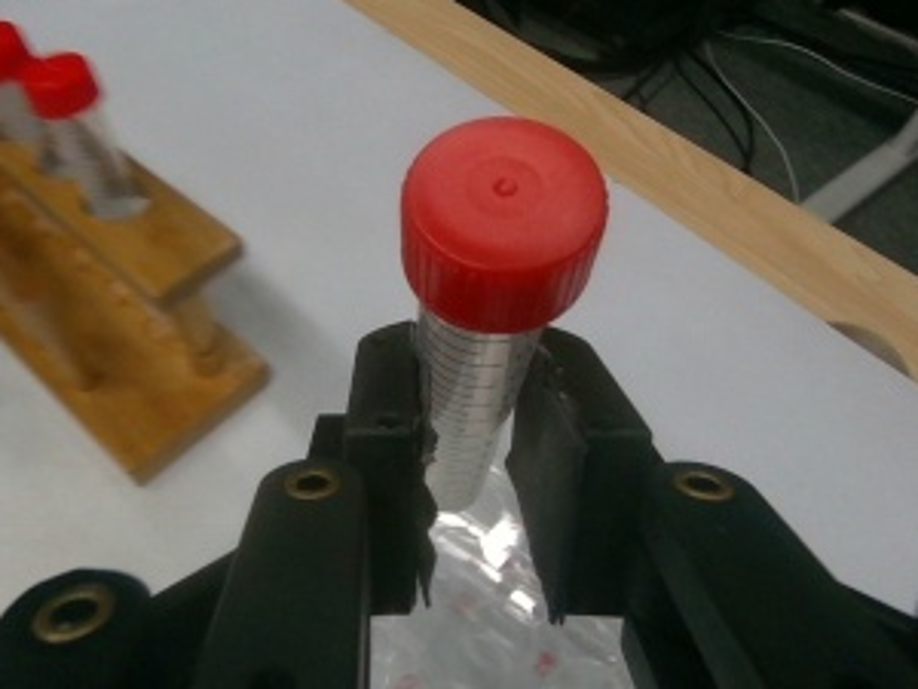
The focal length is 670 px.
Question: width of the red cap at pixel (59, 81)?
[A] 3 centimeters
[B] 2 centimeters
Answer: B

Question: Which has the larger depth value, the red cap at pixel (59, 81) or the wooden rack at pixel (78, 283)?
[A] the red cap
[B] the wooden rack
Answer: B

